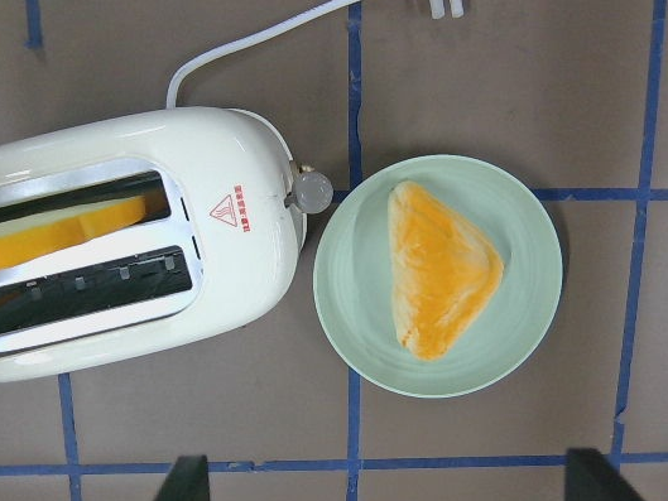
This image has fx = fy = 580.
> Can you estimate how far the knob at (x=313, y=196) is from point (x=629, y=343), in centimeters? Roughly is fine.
They're about 34 centimeters apart.
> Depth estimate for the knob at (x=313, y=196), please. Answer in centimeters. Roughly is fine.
I'd say 34 centimeters.
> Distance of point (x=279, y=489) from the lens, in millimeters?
522 millimeters or so.
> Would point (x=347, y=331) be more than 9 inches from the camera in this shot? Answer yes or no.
Yes
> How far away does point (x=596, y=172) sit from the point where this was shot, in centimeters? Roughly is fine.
Roughly 47 centimeters from the viewpoint.
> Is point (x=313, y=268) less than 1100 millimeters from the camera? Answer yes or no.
Yes
